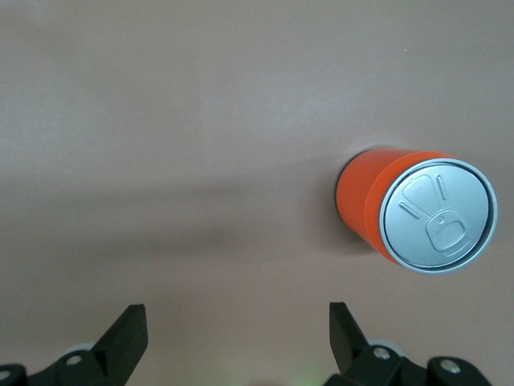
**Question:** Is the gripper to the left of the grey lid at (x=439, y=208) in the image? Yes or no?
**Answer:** Yes.

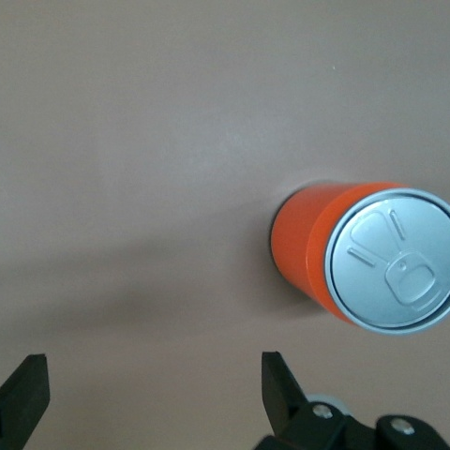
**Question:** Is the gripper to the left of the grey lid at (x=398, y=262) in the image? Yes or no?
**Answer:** Yes.

